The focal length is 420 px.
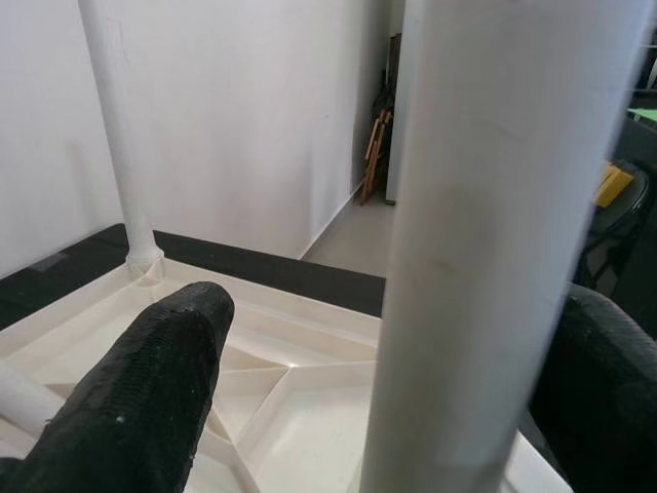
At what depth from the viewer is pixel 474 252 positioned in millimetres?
60

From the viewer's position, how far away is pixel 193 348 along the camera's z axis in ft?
0.252

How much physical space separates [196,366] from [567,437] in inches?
2.60

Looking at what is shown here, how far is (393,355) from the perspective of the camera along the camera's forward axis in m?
0.073

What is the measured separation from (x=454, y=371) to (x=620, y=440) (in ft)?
0.084

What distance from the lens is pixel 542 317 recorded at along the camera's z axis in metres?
0.067

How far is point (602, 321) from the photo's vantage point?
70mm

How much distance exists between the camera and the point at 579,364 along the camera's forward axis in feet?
0.226

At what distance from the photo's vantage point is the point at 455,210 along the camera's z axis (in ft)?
0.196

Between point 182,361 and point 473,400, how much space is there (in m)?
0.050

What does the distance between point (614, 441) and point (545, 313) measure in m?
0.021

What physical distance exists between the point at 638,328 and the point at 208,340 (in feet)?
0.254

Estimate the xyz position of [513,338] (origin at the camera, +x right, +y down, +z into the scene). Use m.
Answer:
(0.029, 0.015, 0.066)

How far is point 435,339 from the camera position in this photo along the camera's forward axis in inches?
2.62

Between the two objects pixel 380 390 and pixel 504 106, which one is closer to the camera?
pixel 504 106

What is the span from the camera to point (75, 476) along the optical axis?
0.065 meters

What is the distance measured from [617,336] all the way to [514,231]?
1.10 inches

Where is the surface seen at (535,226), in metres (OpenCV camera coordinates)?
(0.028, -0.003, 0.059)

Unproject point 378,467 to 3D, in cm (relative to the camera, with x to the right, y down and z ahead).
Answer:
(0.9, 4.4, 8.2)

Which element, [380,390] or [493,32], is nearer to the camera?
[493,32]

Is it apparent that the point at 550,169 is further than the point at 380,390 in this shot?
No
